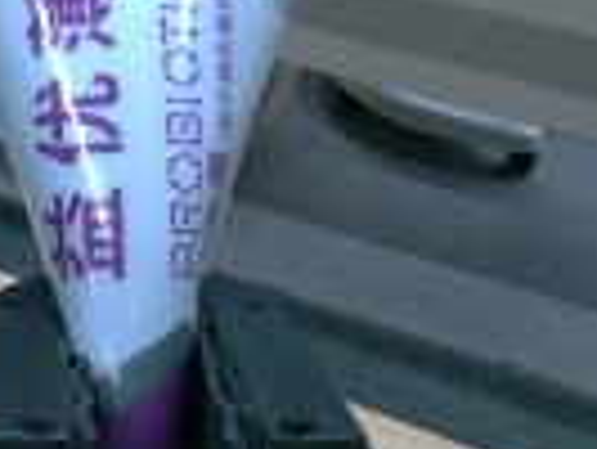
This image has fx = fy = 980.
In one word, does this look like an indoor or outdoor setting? Indoor
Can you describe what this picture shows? Dark gripper jaws are holding a white tube with purple Chinese and English lettering, with a grey surface that has a curved recess behind it.
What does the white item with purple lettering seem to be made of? Shiny, smooth plastic
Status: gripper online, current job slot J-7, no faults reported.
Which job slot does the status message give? Job slot J-7
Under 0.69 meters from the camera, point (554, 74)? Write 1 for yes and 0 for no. 0
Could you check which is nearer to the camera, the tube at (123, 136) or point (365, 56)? the tube at (123, 136)
